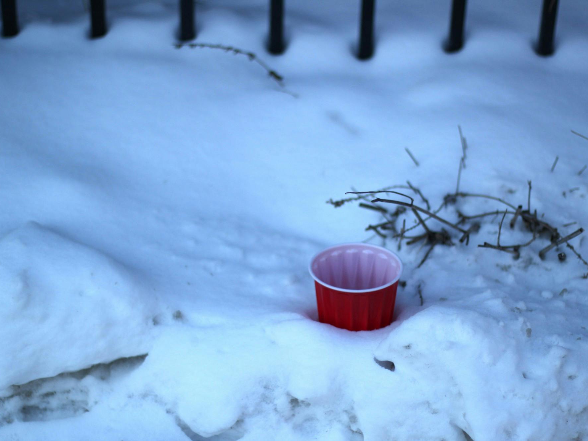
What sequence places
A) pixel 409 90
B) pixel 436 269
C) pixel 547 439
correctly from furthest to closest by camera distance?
pixel 409 90 > pixel 436 269 > pixel 547 439

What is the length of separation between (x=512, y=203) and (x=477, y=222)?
15 cm

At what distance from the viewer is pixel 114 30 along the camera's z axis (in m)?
2.73

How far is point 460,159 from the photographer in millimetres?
2243

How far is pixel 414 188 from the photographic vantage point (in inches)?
85.6

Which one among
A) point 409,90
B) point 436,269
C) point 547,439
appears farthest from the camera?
point 409,90

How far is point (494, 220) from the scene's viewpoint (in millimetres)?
2082

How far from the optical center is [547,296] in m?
1.84

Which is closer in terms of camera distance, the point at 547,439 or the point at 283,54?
the point at 547,439

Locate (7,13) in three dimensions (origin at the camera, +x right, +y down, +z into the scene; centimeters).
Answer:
(-126, -91, 266)

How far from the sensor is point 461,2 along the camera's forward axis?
2578mm

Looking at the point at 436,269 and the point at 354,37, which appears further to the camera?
the point at 354,37

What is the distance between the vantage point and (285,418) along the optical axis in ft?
5.39

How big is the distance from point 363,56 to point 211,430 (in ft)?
5.81

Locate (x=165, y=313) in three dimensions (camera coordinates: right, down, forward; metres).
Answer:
(-0.38, 0.28, 1.79)

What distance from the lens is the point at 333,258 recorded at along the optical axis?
1.88 meters

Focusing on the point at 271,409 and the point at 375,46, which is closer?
the point at 271,409

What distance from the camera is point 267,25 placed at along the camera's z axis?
2829 mm

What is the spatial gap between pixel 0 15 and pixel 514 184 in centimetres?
246

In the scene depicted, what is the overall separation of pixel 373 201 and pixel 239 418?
0.70m

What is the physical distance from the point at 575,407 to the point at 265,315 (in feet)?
2.78

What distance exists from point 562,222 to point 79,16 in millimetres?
2313

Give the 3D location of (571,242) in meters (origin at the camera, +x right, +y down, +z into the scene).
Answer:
(0.92, 0.07, 2.03)
